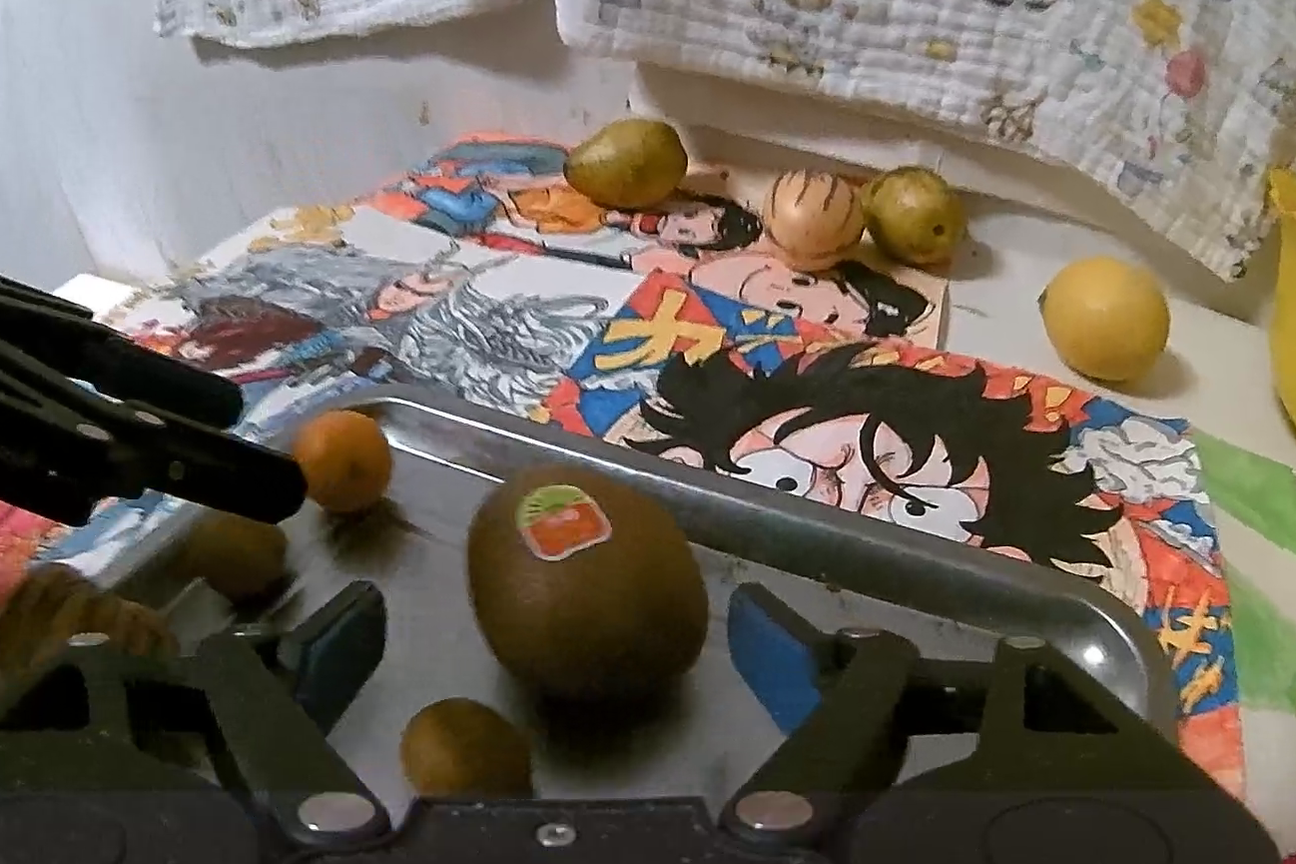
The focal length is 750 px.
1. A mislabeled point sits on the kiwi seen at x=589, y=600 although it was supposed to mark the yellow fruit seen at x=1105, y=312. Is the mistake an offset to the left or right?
left
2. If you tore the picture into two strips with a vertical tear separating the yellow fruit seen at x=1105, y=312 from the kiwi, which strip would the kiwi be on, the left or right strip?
left
